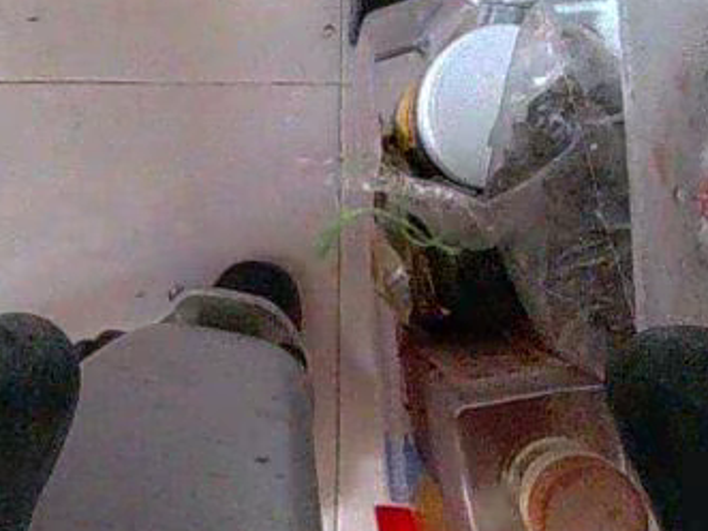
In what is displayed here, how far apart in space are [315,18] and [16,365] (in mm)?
549

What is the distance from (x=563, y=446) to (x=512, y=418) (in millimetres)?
27

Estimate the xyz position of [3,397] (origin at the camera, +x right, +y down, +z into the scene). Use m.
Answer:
(-0.034, 0.013, 0.080)

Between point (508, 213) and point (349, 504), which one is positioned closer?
point (508, 213)

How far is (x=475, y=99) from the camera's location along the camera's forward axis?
1.348 feet

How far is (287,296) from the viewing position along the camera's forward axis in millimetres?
608

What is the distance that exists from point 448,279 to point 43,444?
0.353 m

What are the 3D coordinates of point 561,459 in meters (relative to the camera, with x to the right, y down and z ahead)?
(0.072, 0.068, 0.310)

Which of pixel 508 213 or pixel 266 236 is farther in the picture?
pixel 266 236

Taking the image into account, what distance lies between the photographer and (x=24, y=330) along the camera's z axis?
0.314ft

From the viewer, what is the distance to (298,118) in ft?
2.016

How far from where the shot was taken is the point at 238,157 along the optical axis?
2.016 feet

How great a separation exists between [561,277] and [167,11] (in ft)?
1.138

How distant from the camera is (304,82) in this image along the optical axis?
0.610 m

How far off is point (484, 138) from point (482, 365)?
0.352 ft

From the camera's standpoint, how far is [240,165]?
2.019 ft

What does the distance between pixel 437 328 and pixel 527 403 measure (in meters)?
0.096

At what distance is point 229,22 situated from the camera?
1.958ft

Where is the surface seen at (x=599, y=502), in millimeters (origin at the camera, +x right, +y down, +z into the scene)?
(83, 81, 304)

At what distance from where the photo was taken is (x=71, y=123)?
0.602 metres
